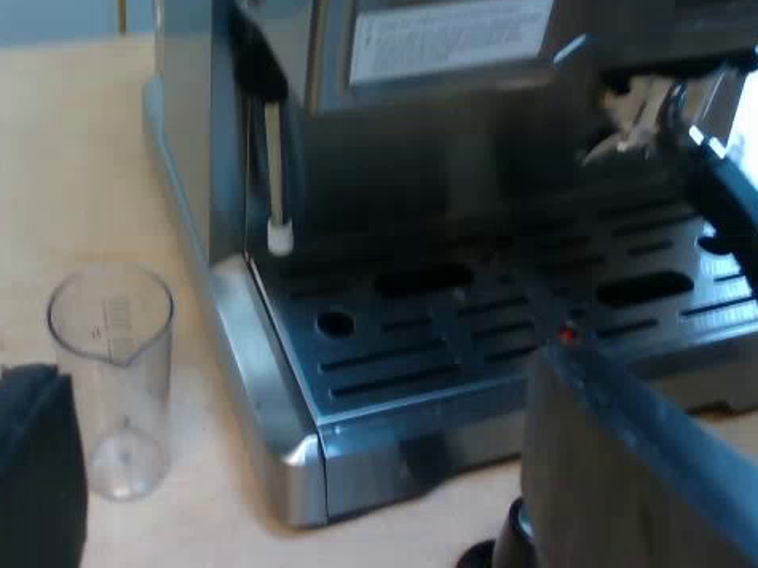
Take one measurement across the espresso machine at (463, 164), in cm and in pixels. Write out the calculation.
Actual size: about 30.7 cm
Edges: (158, 164), (733, 164)
Apparent size = 733 - 158 = 575 px
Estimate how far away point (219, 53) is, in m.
0.44
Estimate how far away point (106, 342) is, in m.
0.44
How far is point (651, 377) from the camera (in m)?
0.47
